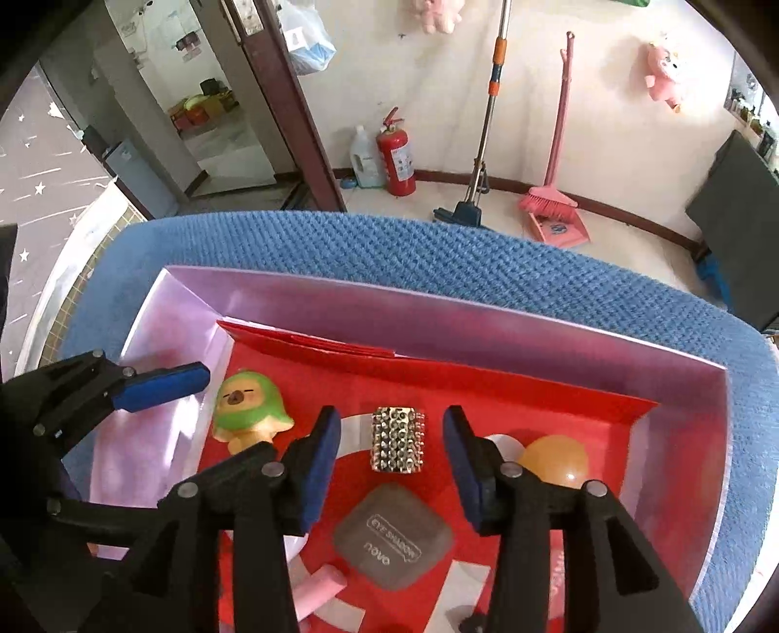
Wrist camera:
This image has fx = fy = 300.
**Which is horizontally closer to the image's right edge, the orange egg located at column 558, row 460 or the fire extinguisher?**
the orange egg

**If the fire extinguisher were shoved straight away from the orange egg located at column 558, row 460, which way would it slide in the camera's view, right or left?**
left

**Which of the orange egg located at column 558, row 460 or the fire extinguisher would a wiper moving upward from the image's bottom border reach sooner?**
the orange egg

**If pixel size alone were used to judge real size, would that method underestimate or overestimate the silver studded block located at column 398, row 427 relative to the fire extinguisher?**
overestimate

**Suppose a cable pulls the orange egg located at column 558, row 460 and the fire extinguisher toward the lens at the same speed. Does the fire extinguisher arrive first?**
no

